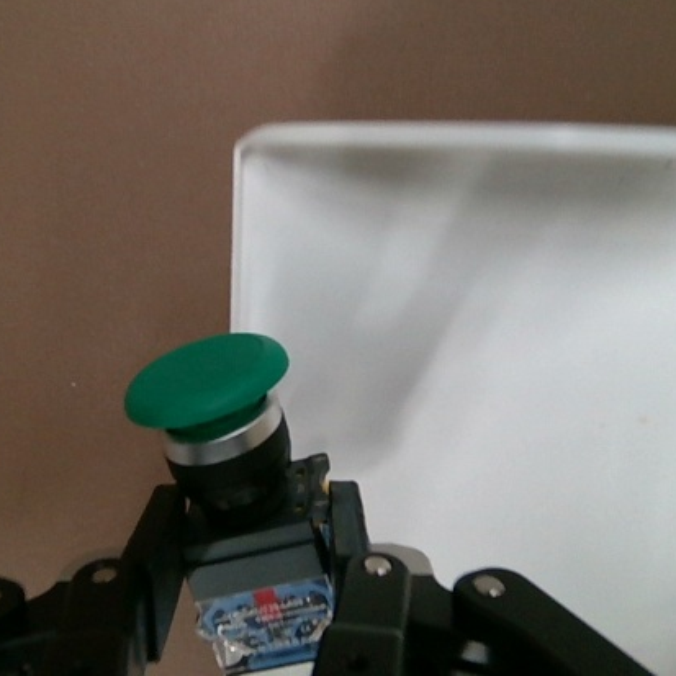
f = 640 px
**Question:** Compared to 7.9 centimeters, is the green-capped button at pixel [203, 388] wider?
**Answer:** No

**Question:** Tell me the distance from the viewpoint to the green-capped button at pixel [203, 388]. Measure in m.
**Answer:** Roughly 0.137 meters from the viewpoint.

